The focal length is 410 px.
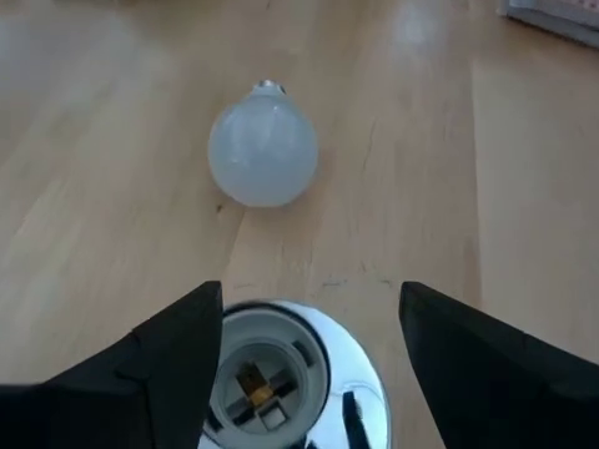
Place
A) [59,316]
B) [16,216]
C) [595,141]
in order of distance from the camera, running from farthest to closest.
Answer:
[595,141] > [16,216] > [59,316]

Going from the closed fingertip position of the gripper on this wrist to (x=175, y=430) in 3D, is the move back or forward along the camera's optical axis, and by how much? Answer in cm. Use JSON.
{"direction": "back", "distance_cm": 4.0}

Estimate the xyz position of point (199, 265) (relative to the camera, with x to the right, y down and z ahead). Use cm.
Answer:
(-5.5, 2.2, 21.8)

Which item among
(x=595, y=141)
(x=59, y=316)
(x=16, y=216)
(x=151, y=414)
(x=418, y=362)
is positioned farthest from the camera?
(x=595, y=141)

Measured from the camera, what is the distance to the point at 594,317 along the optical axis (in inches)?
8.05

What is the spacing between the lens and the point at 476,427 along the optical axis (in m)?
0.075

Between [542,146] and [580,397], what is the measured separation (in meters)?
0.256

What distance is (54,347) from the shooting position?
19.1cm

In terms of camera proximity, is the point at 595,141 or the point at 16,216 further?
the point at 595,141

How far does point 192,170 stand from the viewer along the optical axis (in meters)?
0.255

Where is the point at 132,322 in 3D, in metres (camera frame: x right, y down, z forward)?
(-0.085, 0.050, 0.199)

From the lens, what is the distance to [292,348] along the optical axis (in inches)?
6.24

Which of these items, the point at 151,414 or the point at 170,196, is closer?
the point at 151,414

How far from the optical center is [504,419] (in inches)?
2.65

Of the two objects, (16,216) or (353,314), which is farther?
(16,216)

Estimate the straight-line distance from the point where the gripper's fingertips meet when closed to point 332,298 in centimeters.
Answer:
10.1

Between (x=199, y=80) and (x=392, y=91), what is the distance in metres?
0.145

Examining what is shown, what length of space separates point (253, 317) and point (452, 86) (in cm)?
23.5

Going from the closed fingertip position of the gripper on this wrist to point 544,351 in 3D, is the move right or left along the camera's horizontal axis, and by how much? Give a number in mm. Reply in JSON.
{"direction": "right", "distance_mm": 38}

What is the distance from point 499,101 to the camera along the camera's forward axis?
0.961 ft

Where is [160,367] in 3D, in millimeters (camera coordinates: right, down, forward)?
(-22, 23, 63)

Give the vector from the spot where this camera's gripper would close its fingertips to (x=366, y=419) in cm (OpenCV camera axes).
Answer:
(2.5, 6.3, 6.2)

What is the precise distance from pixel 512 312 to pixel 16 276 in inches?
10.29

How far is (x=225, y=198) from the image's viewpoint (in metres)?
0.243

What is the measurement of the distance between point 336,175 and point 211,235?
8.6 cm

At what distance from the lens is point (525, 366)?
64 mm

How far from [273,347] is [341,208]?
104mm
